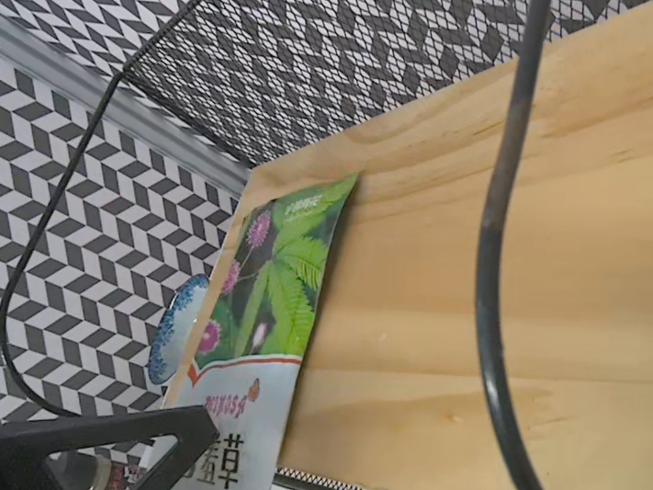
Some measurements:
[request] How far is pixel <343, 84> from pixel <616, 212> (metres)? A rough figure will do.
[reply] 0.45
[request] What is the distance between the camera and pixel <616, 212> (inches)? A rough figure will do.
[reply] 6
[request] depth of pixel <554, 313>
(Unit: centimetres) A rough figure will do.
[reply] 16
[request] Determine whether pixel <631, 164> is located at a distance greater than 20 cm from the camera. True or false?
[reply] False
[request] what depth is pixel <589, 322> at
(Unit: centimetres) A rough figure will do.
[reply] 15
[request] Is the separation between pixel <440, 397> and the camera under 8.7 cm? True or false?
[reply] False
